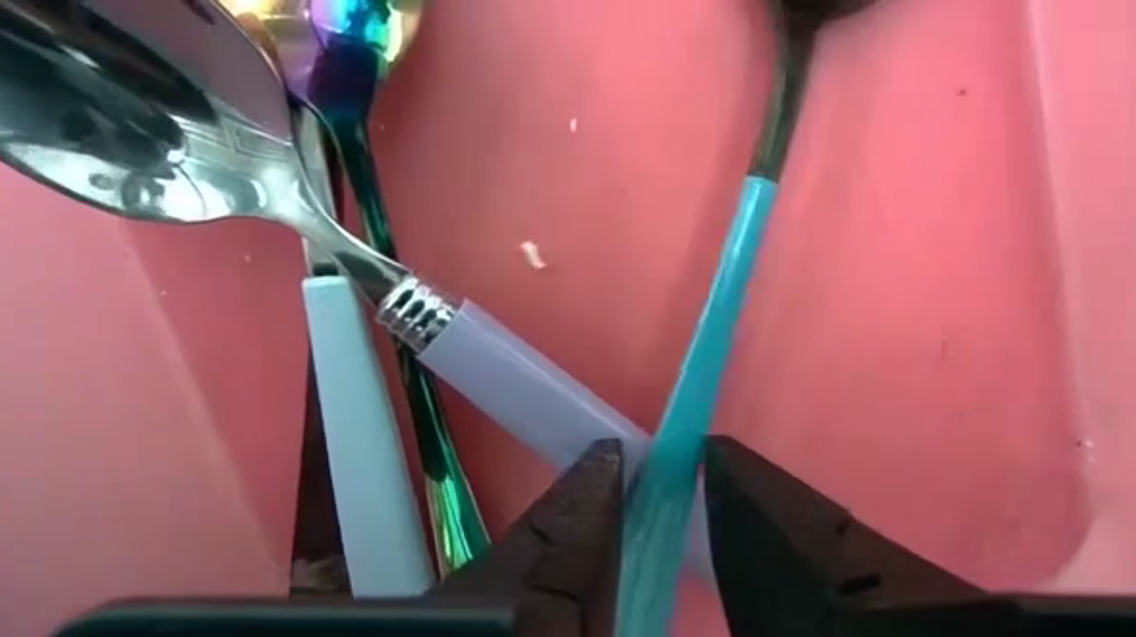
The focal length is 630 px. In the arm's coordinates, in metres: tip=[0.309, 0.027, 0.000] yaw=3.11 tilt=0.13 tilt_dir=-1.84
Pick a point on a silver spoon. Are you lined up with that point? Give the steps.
Silver spoon: pixel (128, 109)
Going straight down, the gripper lands at: (663, 459)
Offset right in the image ≈ -0.072 m
Offset up in the image ≈ 0.056 m
Image right, in the arm's axes = (cos(yaw), sin(yaw)) = (cos(3.11), sin(3.11)) = (-1.000, 0.032)
Image up, in the arm's axes = (-sin(yaw), cos(yaw)) = (-0.032, -1.000)
Move = offset right · image right + offset up · image up = -0.072 · (-1.000, 0.032) + 0.056 · (-0.032, -1.000) = (0.070, -0.058) m
New position = tip + move = (0.309, 0.027) + (0.070, -0.058) = (0.379, -0.031) m
Length of the move = √(0.070² + (-0.058)²) = 0.091 m
Lined up (within 0.02 m)? 0.091 ≥ 0.02, so no
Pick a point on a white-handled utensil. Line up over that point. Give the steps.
White-handled utensil: pixel (360, 493)
Going straight down, the gripper lands at: (663, 459)
Offset right in the image ≈ -0.051 m
Offset up in the image ≈ -0.003 m
Image right, in the arm's axes = (cos(yaw), sin(yaw)) = (cos(3.11), sin(3.11)) = (-1.000, 0.032)
Image up, in the arm's axes = (-sin(yaw), cos(yaw)) = (-0.032, -1.000)
Move = offset right · image right + offset up · image up = -0.051 · (-1.000, 0.032) + (-0.003) · (-0.032, -1.000) = (0.051, 0.001) m
New position = tip + move = (0.309, 0.027) + (0.051, 0.001) = (0.360, 0.028) m
Length of the move = √(0.051² + 0.001²) = 0.051 m
Lined up already (within 0.02 m)? 0.051 ≥ 0.02, so no
